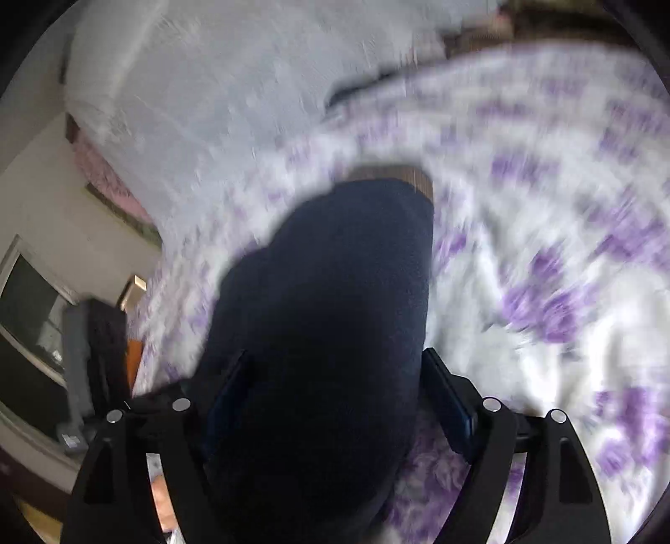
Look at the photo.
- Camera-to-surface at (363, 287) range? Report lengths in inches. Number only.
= 4.6
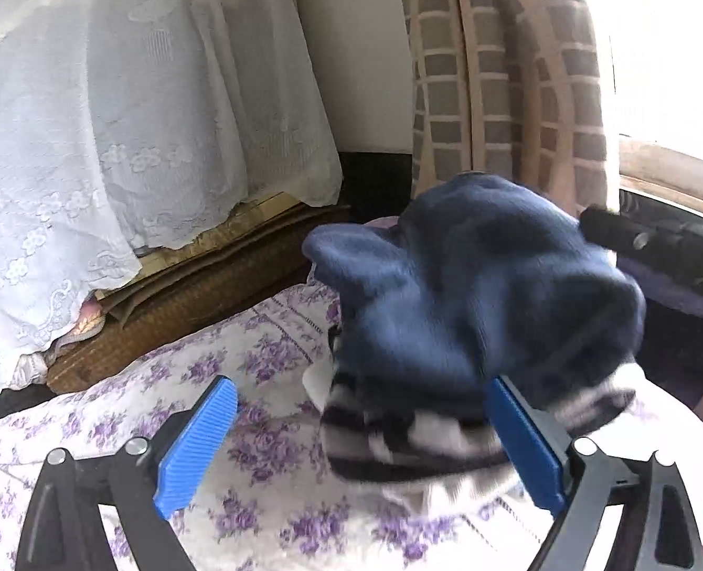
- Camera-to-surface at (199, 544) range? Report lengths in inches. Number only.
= 7.7
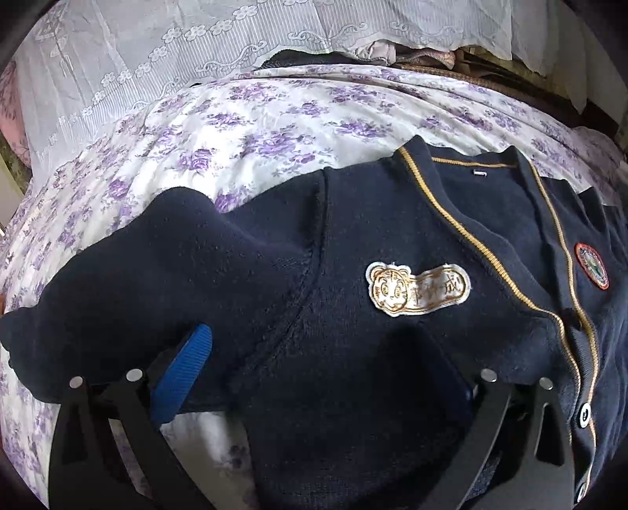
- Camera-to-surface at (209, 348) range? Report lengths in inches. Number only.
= 3.8
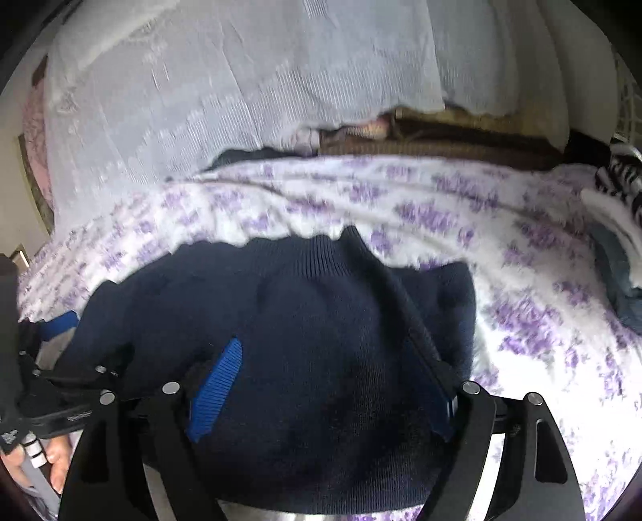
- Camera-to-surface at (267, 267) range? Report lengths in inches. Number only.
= 8.1
